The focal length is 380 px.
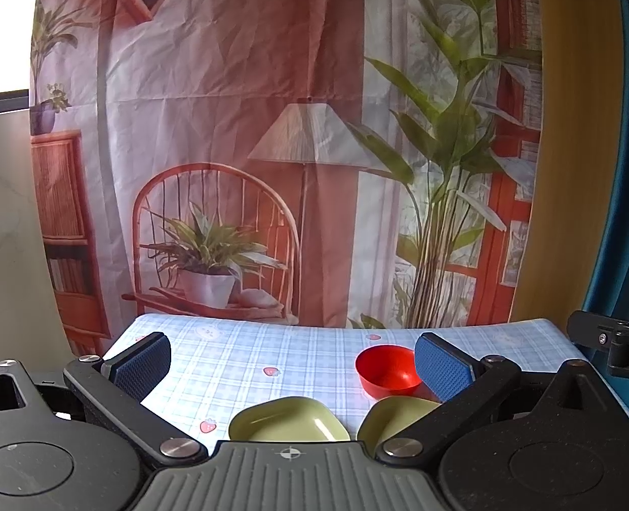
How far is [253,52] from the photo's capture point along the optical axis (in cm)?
66.2

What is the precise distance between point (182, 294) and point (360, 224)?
45.3cm

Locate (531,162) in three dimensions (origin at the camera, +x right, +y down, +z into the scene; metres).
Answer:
(0.457, -0.190, 0.684)

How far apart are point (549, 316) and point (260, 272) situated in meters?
0.724

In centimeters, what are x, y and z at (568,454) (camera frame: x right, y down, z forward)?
(4.7, 3.6, 5.0)

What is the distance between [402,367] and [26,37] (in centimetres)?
139.2

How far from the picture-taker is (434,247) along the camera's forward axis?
776mm

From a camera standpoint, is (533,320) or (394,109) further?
(533,320)

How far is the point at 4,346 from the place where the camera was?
88.8 centimetres

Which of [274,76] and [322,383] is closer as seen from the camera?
[322,383]

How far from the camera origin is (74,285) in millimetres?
912

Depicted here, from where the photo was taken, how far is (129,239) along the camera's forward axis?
84.3 cm

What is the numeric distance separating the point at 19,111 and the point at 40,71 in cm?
19.8

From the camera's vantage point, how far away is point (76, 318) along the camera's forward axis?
960mm

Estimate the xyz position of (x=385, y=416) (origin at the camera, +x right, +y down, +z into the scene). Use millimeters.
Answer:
(106, 235, 513)

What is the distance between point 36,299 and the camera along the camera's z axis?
0.969 meters

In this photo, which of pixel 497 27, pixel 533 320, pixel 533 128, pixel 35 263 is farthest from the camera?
pixel 35 263

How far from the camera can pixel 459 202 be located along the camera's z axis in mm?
734

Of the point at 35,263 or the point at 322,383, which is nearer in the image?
the point at 322,383

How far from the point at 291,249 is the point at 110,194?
456mm

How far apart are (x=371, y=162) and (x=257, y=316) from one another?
1.421 feet

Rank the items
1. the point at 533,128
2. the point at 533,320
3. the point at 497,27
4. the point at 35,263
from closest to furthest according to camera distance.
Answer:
the point at 497,27 → the point at 533,128 → the point at 533,320 → the point at 35,263

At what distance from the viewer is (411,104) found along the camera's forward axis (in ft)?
2.214
